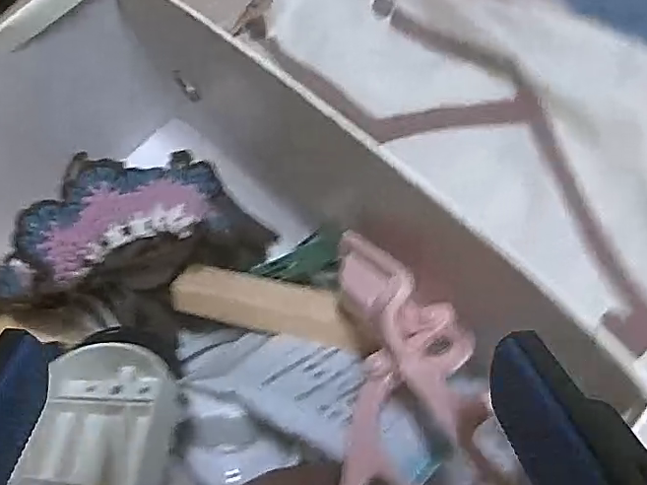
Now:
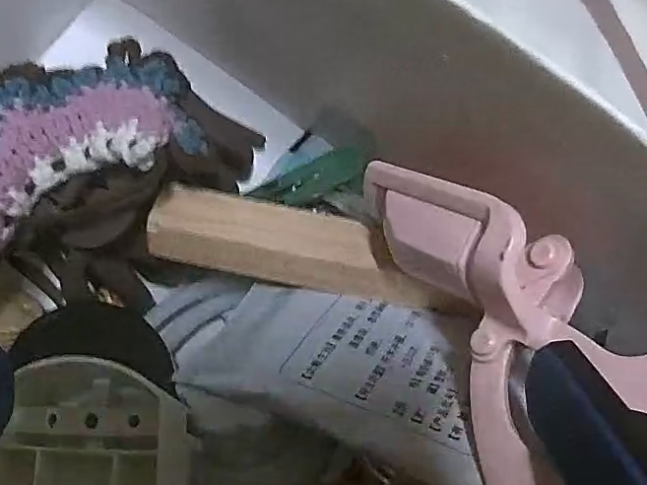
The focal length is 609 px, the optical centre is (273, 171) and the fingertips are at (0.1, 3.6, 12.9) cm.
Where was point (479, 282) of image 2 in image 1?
[377, 324]
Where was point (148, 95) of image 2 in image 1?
[193, 190]
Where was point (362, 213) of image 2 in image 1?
[333, 283]
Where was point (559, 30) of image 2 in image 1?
[514, 166]
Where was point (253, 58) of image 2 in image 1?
[274, 175]
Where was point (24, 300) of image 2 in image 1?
[87, 322]
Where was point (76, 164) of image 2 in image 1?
[138, 231]
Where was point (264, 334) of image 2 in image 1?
[247, 358]
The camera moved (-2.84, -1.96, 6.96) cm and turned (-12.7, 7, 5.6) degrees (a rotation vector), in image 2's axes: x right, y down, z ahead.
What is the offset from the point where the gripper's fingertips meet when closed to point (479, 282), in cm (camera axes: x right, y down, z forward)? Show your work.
In image 1: (377, 324)
Lens distortion: small
Corrected for the turn = (377, 324) rotated by (12.7, -7, -5.6) degrees = (307, 178)
Disparity in x = 307 - 479 = -172 px
Pixels from centre = 307 - 273 = 34 px
Depth = (focal length * move right - pixels from centre * move ahead) / disparity = (609 * (-2.84) - 34 * 6.96) / (-172) = (-1729.56 - 236.64) / (-172) = -1966.2 / (-172) = 11.4 cm
Right of the camera ≈ 4.1 cm
Down from the camera ≈ 2.2 cm
From the fingertips = (right, down, depth) - fingertips = (4.1, 2.2, 11.4) - (0.1, 3.6, 12.9) = (4.0, -1.4, -1.5) cm
Would closing now pinch that exact spot? maybe
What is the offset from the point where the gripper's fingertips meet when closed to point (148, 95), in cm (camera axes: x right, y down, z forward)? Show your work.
In image 1: (193, 190)
Lens distortion: small
Corrected for the turn = (193, 190) rotated by (12.7, -7, -5.6) degrees = (109, 64)
Disparity in x = 109 - 148 = -39 px
Pixels from centre = 109 - 273 = -164 px
Depth = (focal length * move right - pixels from centre * move ahead) / disparity = (609 * (-2.84) - (-164) * 6.96) / (-39) = (-1729.56 - (-1141.44)) / (-39) = -588.12 / (-39) = 15.1 cm
Right of the camera = (x - centre x) * depth / focal length = (148 - 273) * 15.1 / 609 = -3.1 cm
Down from the camera = (y - centre y) * depth / focal length = (95 - 171) * 15.1 / 609 = -1.9 cm
From the fingertips = (right, down, depth) - fingertips = (-3.1, -1.9, 15.1) - (0.1, 3.6, 12.9) = (-3.2, -5.5, 2.2) cm
Would closing now pinch that exact spot? no
